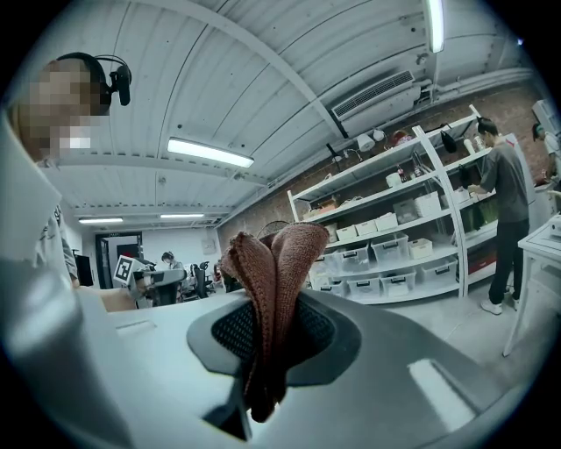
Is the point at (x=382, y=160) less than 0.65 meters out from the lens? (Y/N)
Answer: N
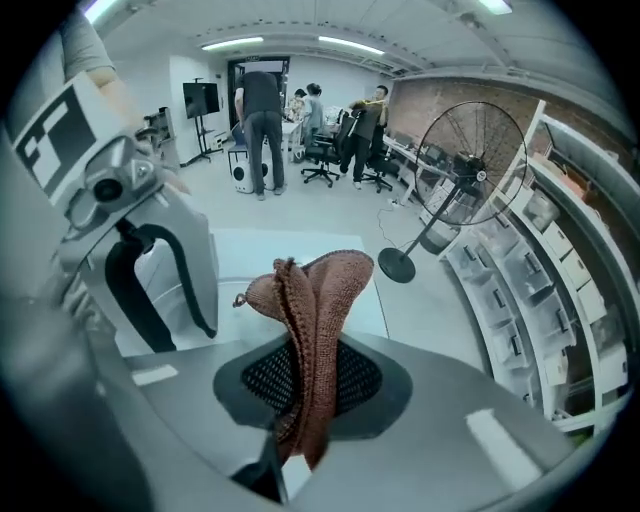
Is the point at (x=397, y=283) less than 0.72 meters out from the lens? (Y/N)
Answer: N
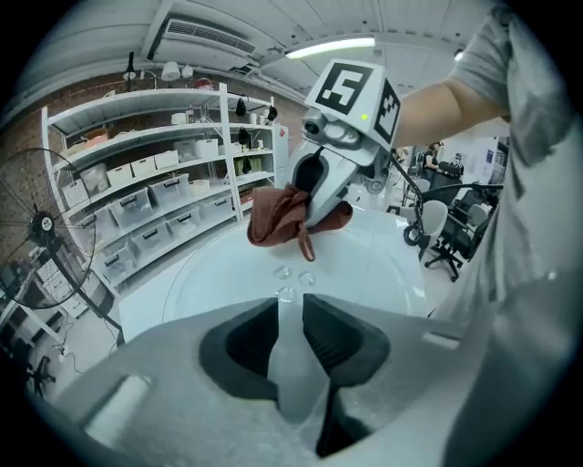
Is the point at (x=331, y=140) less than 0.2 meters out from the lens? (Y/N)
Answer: Y
